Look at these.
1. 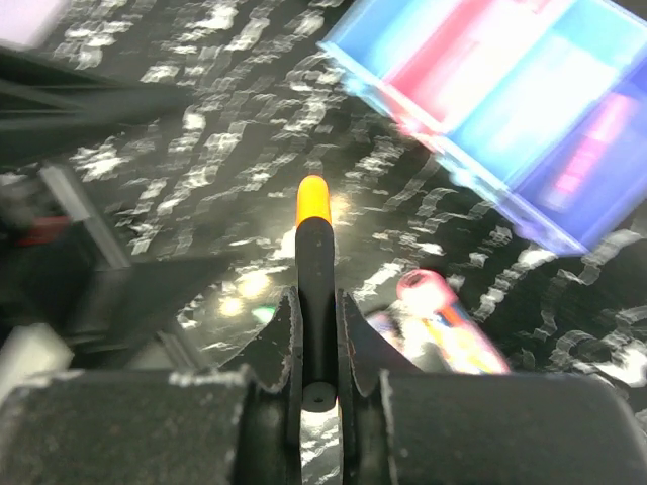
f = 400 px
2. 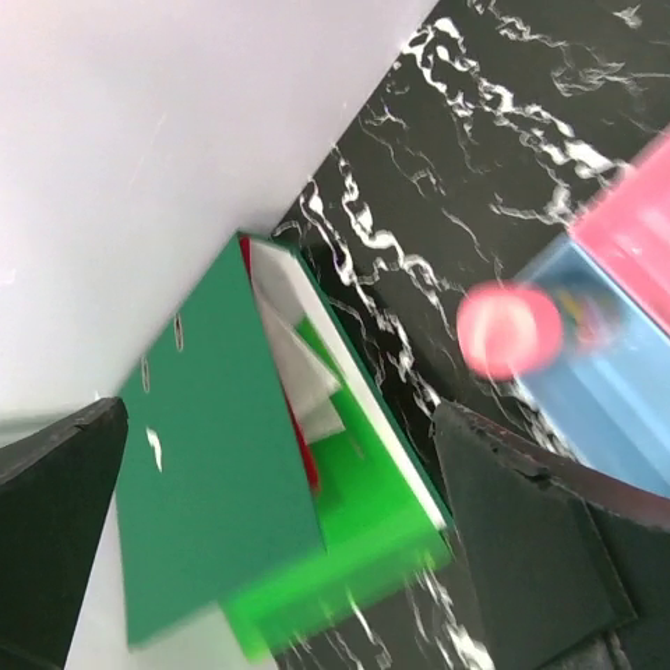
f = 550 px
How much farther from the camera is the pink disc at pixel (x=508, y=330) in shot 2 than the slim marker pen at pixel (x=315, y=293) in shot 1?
11.9 cm
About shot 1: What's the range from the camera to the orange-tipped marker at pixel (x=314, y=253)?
Around 15.2 cm
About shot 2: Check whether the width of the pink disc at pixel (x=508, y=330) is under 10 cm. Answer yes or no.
Yes
